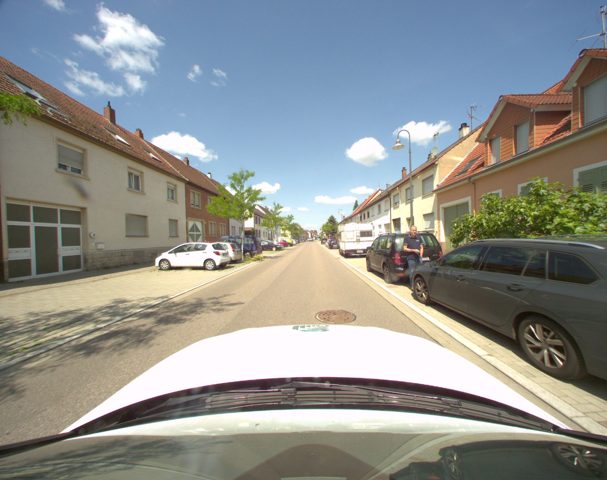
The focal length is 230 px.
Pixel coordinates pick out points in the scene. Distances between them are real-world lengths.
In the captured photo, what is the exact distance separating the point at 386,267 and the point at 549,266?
526 centimetres

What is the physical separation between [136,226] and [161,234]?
8.24 feet

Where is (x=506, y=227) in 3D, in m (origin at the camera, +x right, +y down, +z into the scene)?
(6.07, -0.33, 6.93)

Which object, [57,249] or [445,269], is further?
[57,249]

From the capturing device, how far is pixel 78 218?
12.0 meters

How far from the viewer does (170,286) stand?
7955mm

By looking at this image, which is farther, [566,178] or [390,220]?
[390,220]

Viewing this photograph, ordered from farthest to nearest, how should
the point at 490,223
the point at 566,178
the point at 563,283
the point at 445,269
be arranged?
the point at 566,178, the point at 490,223, the point at 445,269, the point at 563,283

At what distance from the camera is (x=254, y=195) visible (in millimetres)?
16820

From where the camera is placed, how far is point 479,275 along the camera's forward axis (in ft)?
11.2

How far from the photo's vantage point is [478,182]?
491 inches

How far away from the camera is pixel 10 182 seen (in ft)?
29.5

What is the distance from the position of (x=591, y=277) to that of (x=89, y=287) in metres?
11.7

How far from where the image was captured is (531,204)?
691 centimetres

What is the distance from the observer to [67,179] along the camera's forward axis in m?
11.2

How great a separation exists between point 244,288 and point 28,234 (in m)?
10.4

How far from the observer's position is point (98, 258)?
494 inches

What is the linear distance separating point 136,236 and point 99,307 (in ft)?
39.9

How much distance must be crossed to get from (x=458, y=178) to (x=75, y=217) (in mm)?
21663

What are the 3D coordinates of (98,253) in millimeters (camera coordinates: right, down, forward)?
(-11578, 800, 12546)

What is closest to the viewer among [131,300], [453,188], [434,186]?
[131,300]

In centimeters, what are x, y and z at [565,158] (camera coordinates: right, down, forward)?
(919, -282, 809)

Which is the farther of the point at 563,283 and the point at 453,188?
the point at 453,188
